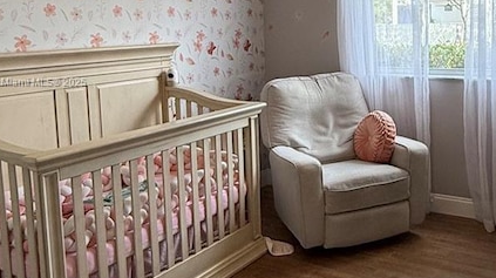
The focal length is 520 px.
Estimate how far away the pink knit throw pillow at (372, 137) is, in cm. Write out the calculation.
Endpoints: (374, 110), (374, 163)
Actual span ≈ 31.6 cm
Span in pixels = 163 − 110 = 53 px
Depth = focal length × actual span ÷ span in pixels = 520 × 31.6 ÷ 53 = 310.0 cm
